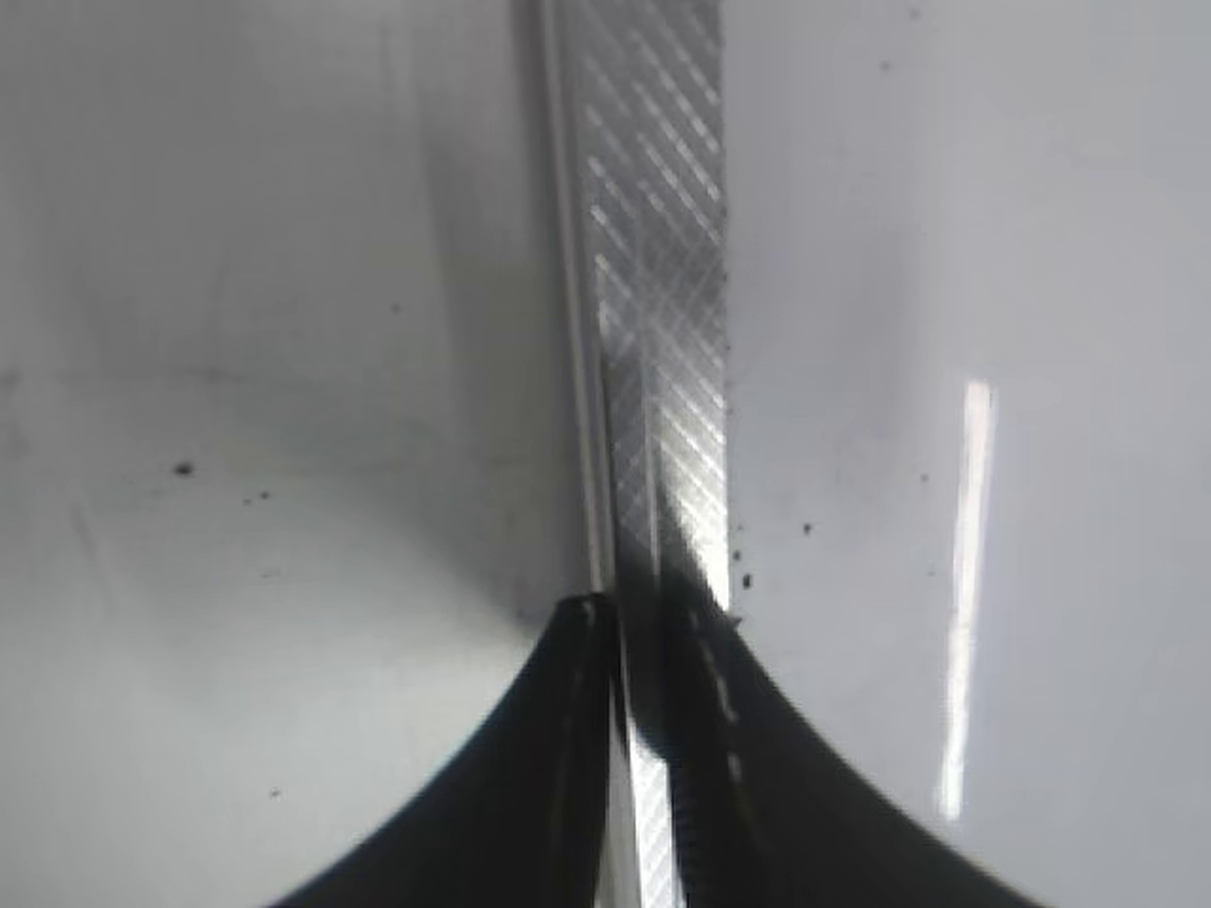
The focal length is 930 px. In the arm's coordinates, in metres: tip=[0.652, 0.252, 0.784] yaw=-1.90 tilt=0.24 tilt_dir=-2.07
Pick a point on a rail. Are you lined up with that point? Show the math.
Rail: at (653, 379)
Going straight down, the gripper lands at: (627, 679)
Error right in the picture ≈ 0.003 m
Error up in the picture ≈ 0.040 m
Picture right, in the arm's axes = (cos(yaw), sin(yaw)) = (cos(-1.90), sin(-1.90)) = (-0.323, -0.946)
Picture up, in the arm's axes = (-sin(yaw), cos(yaw)) = (0.946, -0.323)
Move = error right × picture right + error up × picture up = 0.003 × (-0.323, -0.946) + 0.040 × (0.946, -0.323) = (0.037, -0.016) m
New position = tip + move = (0.652, 0.252) + (0.037, -0.016) = (0.689, 0.236) m
Distance to move = √(0.037² + (-0.016)²) = 0.040 m
Lined up (within 0.02 m)? 0.040 ≥ 0.02, so no
